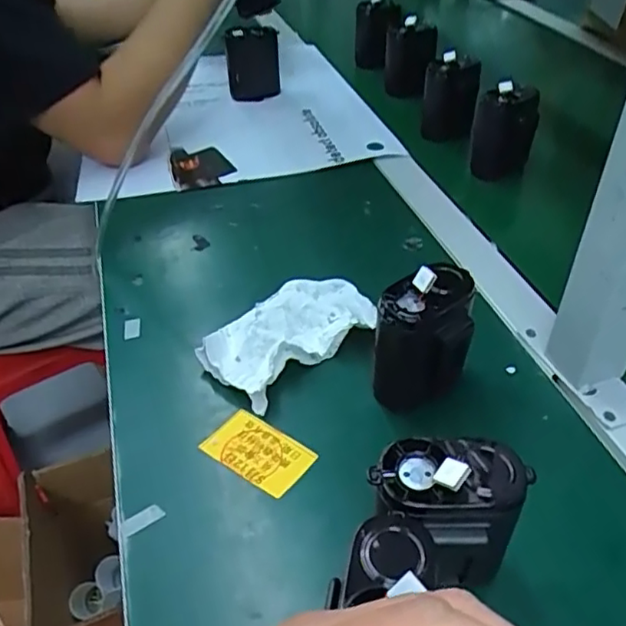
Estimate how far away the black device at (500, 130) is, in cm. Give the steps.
Edge pixels: (512, 78), (486, 181)
True span ≈ 11.1 cm
Apparent span = √((512 − 486)² + (181 − 78)²) = 106 px
Focal length ≈ 610 px
Distance = focal length × true span / apparent span = 610 × 11.1 / 106 = 63.9 cm
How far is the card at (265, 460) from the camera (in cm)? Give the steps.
Edge pixels: (220, 426), (300, 478)
True span ≈ 6.0 cm
Apparent span = √((300 − 220)² + (478 − 426)²) = 95 px
Distance = focal length × true span / apparent span = 610 × 6.0 / 95 = 38.5 cm
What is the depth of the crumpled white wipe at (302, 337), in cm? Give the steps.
Edge pixels: (223, 384), (352, 284)
True span ≈ 12.1 cm
Apparent span = √((352 − 223)² + (384 − 284)²) = 163 px
Distance = focal length × true span / apparent span = 610 × 12.1 / 163 = 45.3 cm
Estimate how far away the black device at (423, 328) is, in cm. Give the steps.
Edge pixels: (424, 264), (418, 406)
True span ≈ 9.2 cm
Apparent span = √((424 − 418)² + (406 − 264)²) = 142 px
Distance = focal length × true span / apparent span = 610 × 9.2 / 142 = 39.5 cm
